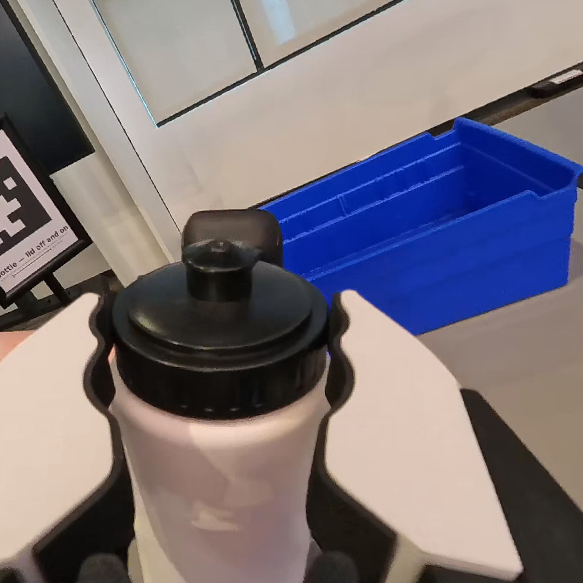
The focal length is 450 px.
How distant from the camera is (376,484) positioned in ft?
0.238

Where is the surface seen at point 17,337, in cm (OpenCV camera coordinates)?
(-29.7, 5.1, 44.2)

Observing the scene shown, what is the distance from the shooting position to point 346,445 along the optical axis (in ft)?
0.259

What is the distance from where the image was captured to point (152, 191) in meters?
2.838

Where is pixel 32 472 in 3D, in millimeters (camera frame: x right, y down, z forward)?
(-42, 30, 66)

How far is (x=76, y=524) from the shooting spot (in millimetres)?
60

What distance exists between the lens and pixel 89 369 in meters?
0.090

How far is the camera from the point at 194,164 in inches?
113.78

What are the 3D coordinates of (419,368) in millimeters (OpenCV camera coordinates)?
(26, 17, 102)

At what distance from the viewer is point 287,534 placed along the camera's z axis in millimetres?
141

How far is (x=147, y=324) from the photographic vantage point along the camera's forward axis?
0.366 ft

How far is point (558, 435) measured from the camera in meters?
0.305
